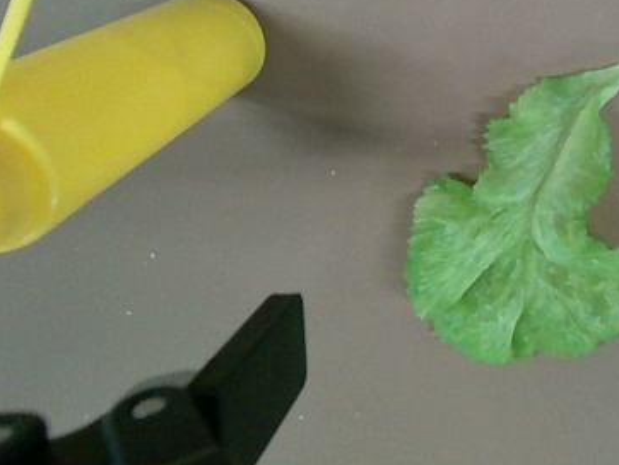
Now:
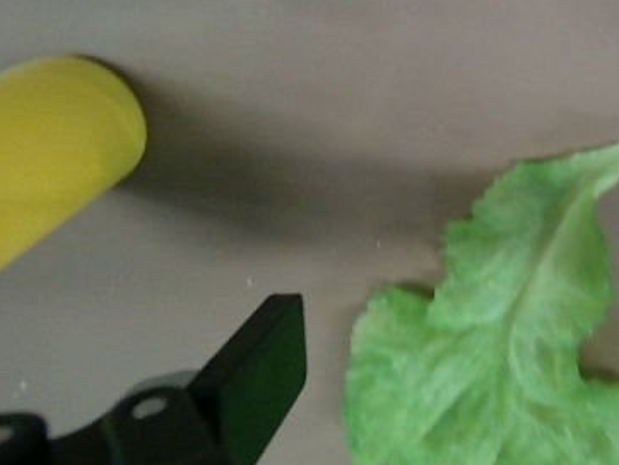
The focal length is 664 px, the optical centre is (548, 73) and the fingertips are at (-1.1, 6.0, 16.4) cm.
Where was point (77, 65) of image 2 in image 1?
out of view
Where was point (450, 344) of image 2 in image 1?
[487, 220]
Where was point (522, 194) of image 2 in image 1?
[545, 102]
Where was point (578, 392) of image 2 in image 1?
[587, 248]
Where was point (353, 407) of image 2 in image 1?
[414, 264]
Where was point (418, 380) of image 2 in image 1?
[463, 245]
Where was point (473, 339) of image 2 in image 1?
[505, 217]
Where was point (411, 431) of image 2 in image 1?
[457, 284]
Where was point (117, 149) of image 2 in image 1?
[241, 64]
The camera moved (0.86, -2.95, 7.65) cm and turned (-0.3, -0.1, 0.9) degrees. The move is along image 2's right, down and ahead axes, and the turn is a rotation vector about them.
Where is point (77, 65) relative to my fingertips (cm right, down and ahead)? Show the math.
In image 1: out of view, so can't triangulate
Depth by eye ≈ 21.0 cm
Right of the camera ≈ -15.1 cm
Down from the camera ≈ -0.2 cm
From the fingertips = (right, down, depth) − fingertips = (-15.1, -0.2, 21.0) − (-1.1, 6.0, 16.4) = (-14.0, -6.2, 4.6) cm
Is that point where the fingertips would close? no
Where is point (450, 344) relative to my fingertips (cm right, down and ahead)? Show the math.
In image 1: (487, 220)
Lens distortion: small
Without the rotation = (487, 220) rotated by (0.3, 0.1, -0.9) degrees = (491, 217)
Disparity in y = 217 − 344 = -127 px
Pixels from centre = 217 − 73 = 144 px
Depth = (focal length × move down − pixels from centre × move ahead) / disparity = (664 × (-2.95) − 144 × 7.65) / (-127) = (-1958.8 − 1101.6) / (-127) = -3060.4 / (-127) = 24.1 cm
Right of the camera = (x − centre x) × depth / focal length = (450 − 548) × 24.1 / 664 = -3.6 cm
Down from the camera = (y − centre y) × depth / focal length = (344 − 73) × 24.1 / 664 = 9.8 cm
From the fingertips = (right, down, depth) − fingertips = (-3.6, 9.8, 24.1) − (-1.1, 6.0, 16.4) = (-2.5, 3.8, 7.7) cm
Is that point where the fingertips would close? no
